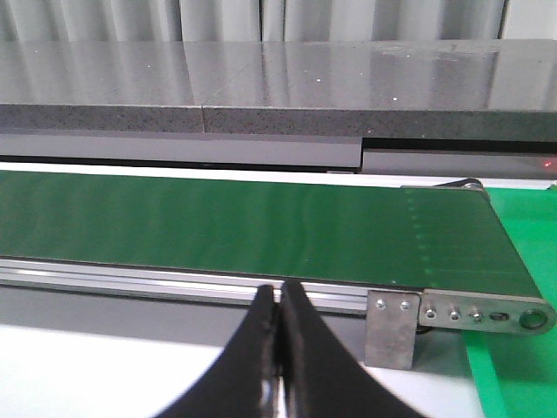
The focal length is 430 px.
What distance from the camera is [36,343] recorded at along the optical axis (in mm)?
350

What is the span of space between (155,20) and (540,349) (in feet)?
3.815

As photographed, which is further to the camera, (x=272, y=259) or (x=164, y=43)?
(x=164, y=43)

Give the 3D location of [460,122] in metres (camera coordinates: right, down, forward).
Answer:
(0.237, -0.098, 0.554)

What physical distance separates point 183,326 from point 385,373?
0.166 meters

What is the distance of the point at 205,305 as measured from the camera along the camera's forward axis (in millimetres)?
383

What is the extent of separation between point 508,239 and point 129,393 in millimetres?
307

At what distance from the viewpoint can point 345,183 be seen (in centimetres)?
59.1

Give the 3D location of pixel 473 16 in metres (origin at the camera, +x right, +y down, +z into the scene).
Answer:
(0.500, -0.463, 1.096)

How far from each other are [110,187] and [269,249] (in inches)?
7.83

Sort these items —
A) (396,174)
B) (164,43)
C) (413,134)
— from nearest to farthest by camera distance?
(413,134) → (396,174) → (164,43)

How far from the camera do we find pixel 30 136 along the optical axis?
2.159ft

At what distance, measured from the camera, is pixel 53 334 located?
14.11 inches

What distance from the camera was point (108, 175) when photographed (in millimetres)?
462

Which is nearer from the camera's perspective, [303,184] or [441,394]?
[441,394]

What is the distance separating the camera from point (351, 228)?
1.169 ft

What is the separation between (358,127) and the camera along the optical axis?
1.897ft

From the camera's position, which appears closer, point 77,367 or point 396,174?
point 77,367

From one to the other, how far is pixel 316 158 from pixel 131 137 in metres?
0.275

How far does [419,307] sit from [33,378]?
284 millimetres

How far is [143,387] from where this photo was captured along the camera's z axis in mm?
311

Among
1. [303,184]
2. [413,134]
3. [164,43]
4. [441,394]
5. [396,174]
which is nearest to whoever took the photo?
[441,394]

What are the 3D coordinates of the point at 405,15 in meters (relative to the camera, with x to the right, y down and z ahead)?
(0.334, -0.474, 1.115)
